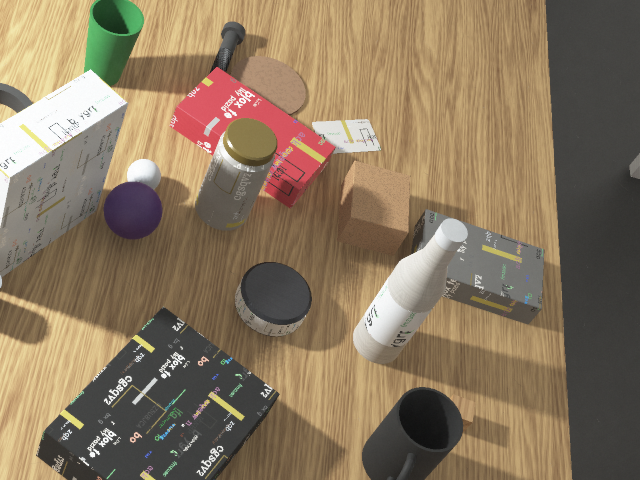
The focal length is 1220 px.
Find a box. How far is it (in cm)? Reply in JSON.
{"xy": [159, 411], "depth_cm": 123.5}
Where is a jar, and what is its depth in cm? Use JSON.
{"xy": [236, 174], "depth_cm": 137.6}
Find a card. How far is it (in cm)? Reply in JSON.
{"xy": [348, 135], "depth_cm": 162.3}
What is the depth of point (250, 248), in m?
1.464
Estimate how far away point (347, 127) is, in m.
1.631
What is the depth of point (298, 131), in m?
1.544
